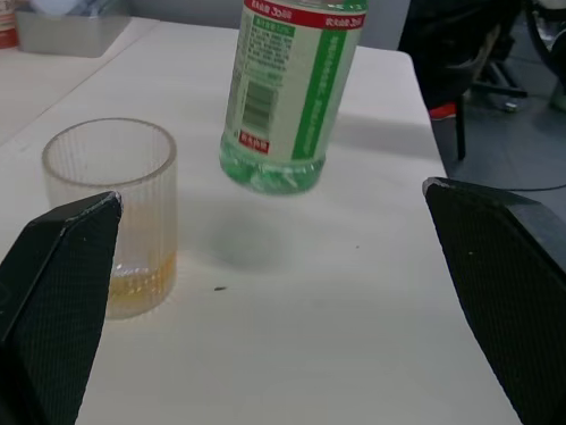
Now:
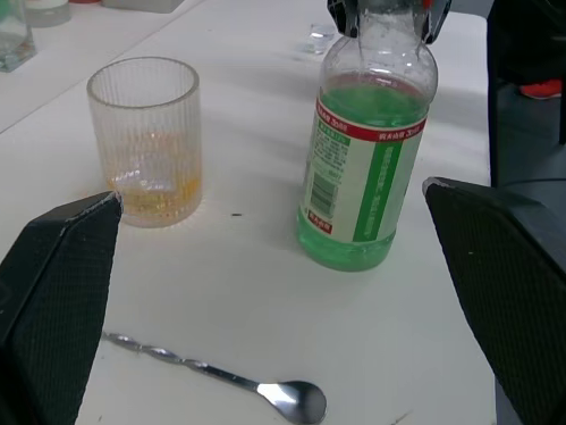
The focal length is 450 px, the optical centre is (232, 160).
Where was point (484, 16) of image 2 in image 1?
[404, 50]
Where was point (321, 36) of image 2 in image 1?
hidden
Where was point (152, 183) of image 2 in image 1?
[127, 267]
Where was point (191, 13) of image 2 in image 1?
[122, 56]
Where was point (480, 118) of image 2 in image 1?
[433, 155]
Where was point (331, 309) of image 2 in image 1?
[350, 393]
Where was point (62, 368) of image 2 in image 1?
on the gripper
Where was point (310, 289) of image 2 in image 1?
[321, 370]
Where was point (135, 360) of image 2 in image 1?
out of view
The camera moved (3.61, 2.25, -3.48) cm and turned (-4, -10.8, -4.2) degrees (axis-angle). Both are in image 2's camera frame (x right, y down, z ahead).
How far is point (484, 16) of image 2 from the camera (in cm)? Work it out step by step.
Same point in image 1: (404, 50)
Lens distortion: small
With the camera's turn undone = (404, 50) rotated by (4, 10.8, 4.2) degrees = (525, 21)
Shift in x = 525 - 484 = 41 px
Pixels from centre = 525 - 232 = 293 px
Depth = (focal length * move right - pixels from centre * move ahead) / shift = (450 * 3.61 - 293 * (-3.48)) / 41 = (1624.5 - (-1019.64)) / 41 = 2644.14 / 41 = 64.5 cm
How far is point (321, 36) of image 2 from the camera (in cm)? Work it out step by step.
Same point in image 1: hidden, so can't triangulate
Depth ~ 52.2 cm
